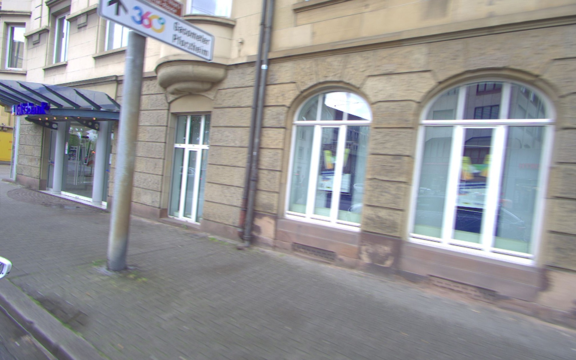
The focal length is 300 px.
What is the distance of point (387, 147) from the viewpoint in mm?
4407

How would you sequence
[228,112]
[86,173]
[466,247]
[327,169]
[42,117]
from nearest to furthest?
[466,247] → [327,169] → [228,112] → [42,117] → [86,173]

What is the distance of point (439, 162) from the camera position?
4.61m

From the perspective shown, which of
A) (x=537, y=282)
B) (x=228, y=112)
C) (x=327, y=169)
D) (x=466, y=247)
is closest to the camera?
(x=537, y=282)

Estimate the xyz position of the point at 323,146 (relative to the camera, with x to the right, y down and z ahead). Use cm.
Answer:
(64, -76, 561)

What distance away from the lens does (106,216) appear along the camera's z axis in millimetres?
7419

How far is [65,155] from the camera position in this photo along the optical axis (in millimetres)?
10536

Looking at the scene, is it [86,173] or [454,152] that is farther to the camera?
[86,173]

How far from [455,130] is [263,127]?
324 centimetres

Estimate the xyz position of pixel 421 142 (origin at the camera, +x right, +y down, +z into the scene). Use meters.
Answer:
(1.96, -0.65, 4.38)

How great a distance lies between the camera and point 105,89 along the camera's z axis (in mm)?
8486

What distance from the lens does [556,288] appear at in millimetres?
3377

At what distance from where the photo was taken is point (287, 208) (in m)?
5.56

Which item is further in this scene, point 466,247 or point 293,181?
point 293,181

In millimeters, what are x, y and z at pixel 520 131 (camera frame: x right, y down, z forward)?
(3179, -748, 4073)

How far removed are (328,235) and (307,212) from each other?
24.0 inches

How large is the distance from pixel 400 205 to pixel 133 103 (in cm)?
383

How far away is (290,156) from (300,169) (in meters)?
0.50

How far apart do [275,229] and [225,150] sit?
77.0 inches

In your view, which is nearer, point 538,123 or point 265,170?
point 538,123

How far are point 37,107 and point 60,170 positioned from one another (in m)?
2.53

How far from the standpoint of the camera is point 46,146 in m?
11.0

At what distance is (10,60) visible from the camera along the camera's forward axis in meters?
13.2
